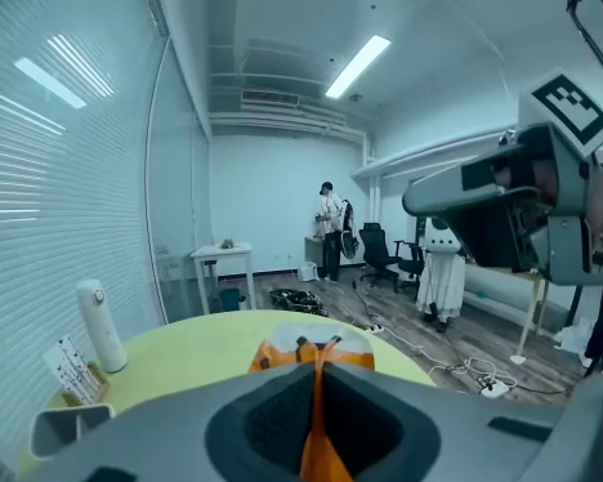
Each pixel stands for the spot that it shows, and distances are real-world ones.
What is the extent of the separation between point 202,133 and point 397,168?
10.202 feet

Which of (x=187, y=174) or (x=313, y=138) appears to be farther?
(x=313, y=138)

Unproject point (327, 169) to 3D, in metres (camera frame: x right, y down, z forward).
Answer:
(0.506, -1.422, 3.735)

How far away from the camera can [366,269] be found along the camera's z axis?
12.623 feet

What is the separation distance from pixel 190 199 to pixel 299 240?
2.170m

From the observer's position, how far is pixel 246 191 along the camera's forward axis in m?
3.300

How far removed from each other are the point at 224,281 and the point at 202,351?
3078 millimetres

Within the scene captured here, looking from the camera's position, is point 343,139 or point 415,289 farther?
point 343,139

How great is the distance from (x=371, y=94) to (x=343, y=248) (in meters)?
2.817

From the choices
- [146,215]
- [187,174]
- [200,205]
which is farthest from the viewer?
[200,205]

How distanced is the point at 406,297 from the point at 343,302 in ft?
3.109

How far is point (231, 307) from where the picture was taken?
1.920m

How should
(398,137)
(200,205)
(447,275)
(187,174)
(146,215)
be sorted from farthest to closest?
(398,137)
(200,205)
(187,174)
(447,275)
(146,215)

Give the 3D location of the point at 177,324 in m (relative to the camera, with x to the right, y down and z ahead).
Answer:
(-0.398, 0.250, 0.519)

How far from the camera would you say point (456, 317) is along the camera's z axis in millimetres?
1693

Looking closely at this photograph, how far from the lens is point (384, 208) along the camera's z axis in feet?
12.206

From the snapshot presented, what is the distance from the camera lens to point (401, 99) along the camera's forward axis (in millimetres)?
2899

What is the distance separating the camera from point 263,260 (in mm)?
3526

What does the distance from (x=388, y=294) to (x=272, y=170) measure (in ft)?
9.273

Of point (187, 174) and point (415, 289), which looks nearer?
point (187, 174)

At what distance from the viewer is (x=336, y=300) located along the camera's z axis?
2.372m

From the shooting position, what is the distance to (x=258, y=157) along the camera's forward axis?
331.8 centimetres

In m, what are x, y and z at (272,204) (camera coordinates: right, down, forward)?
(-0.520, -0.665, 3.474)
